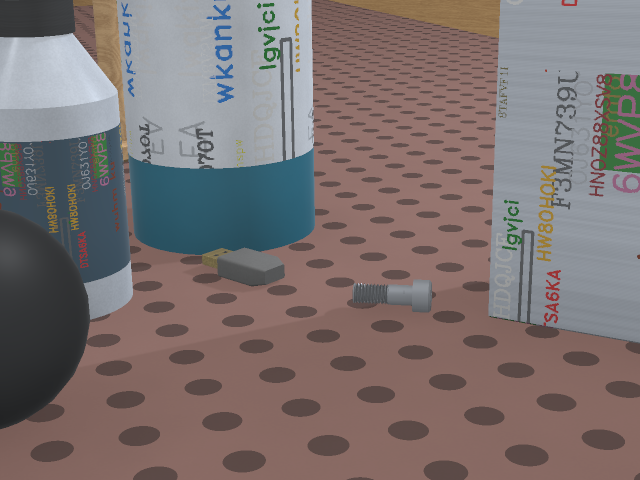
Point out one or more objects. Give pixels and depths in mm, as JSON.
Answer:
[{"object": "USB stick", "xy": [245, 266], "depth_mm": 420}]

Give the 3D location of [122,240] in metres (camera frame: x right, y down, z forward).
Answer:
(-0.077, 0.000, 0.397)

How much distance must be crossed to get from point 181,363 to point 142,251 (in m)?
0.13

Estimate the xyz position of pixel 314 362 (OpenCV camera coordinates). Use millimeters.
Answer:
(-2, 42, 350)

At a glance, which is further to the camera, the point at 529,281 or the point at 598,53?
the point at 529,281

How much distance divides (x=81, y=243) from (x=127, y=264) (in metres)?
0.03

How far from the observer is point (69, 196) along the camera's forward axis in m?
0.37

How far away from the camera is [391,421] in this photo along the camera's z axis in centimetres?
30.9

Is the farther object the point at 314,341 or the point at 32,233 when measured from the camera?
the point at 314,341

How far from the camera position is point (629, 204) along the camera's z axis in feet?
1.14

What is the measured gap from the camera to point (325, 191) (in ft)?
1.84

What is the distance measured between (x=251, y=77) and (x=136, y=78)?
52mm

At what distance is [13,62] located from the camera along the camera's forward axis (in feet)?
1.20

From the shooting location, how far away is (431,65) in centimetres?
100.0

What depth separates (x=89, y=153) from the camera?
37.3cm

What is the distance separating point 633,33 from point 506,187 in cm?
6.9

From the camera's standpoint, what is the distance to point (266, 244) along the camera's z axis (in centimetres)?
46.5
